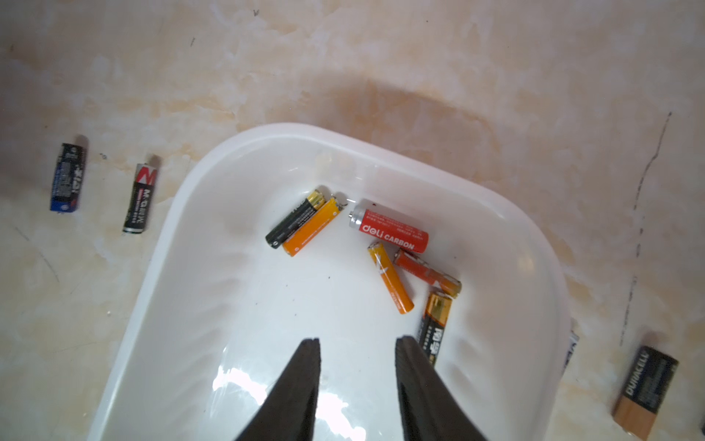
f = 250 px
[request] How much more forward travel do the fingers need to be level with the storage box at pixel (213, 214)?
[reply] About 4.1 cm
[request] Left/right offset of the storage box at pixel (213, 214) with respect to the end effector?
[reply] 6.7 cm to the left
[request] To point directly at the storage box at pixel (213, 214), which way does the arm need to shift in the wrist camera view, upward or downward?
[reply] Up
